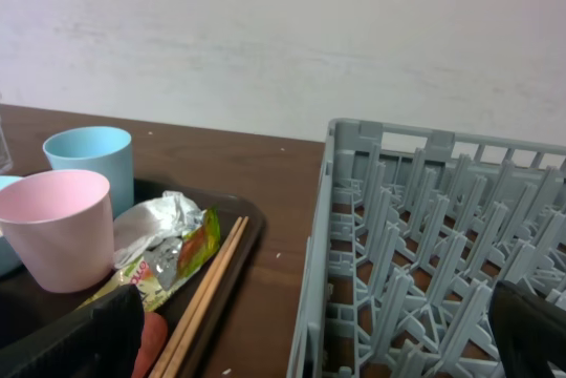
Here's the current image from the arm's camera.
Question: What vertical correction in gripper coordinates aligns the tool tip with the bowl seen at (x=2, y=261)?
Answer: down 9.8 centimetres

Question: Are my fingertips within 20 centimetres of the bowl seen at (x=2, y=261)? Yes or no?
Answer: no

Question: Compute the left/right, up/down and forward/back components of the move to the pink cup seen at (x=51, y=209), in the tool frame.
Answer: left 22.9 centimetres, down 6.6 centimetres, forward 18.1 centimetres

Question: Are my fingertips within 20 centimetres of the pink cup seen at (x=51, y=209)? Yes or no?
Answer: no

